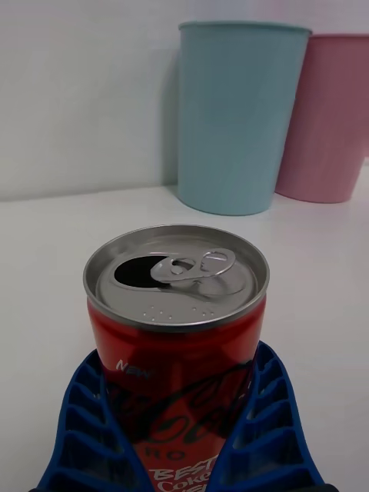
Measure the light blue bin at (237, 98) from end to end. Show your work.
True span ≈ 22.3 cm
Endpoints: (243, 215), (245, 22)
Apparent span = √((245 - 243)² + (215 - 22)²) = 193 px
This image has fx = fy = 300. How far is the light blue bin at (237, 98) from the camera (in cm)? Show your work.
Depth = focal length × true span / apparent span = 300 × 22.3 / 193 = 34.7 cm
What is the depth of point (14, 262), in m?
0.304
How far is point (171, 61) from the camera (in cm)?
43.4
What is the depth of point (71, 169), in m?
0.461
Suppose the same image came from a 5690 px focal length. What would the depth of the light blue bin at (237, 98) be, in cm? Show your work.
Depth = focal length × true span / apparent span = 5690 × 22.3 / 193 = 657.4 cm
